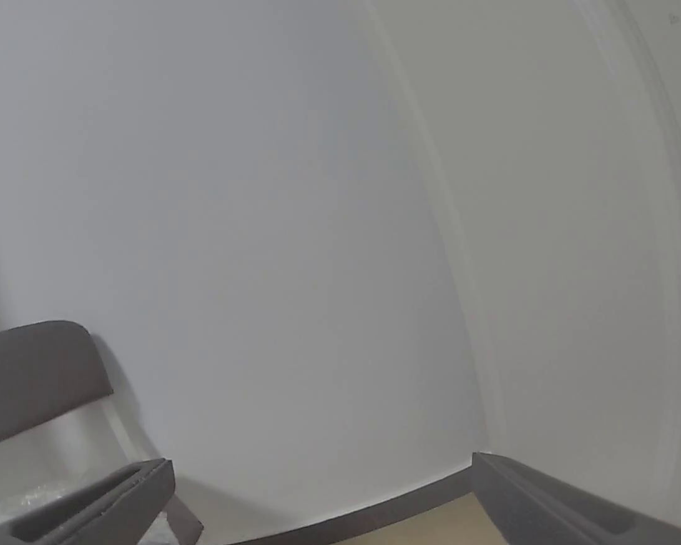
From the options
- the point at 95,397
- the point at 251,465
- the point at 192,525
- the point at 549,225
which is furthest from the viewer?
the point at 251,465

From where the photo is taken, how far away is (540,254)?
27.0 centimetres

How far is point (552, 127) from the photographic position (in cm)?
20.6

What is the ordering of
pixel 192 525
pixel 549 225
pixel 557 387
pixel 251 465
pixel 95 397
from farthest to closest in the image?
pixel 251 465
pixel 95 397
pixel 192 525
pixel 557 387
pixel 549 225

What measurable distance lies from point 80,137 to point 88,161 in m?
0.07

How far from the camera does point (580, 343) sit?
0.791 feet

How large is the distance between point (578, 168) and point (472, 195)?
0.500 feet

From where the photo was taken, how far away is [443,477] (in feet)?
2.36

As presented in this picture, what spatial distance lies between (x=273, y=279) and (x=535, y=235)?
1.625 feet

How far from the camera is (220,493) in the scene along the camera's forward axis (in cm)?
64.1

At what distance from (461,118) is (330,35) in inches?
20.59

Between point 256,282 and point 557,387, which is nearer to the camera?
point 557,387

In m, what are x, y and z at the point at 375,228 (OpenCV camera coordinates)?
(0.073, -0.093, 0.673)

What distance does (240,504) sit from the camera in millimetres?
648

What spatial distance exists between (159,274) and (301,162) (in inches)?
14.93

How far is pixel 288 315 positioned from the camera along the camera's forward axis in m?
0.65

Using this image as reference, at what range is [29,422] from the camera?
0.42m

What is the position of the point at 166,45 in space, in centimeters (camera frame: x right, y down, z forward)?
(-38.5, -53.1, 59.3)

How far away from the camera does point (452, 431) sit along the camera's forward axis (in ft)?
2.35

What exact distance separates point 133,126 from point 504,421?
0.90 meters

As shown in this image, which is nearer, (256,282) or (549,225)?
(549,225)

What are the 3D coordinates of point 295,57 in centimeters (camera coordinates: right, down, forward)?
(-9.1, -47.5, 63.5)

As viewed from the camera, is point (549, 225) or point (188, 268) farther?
point (188, 268)
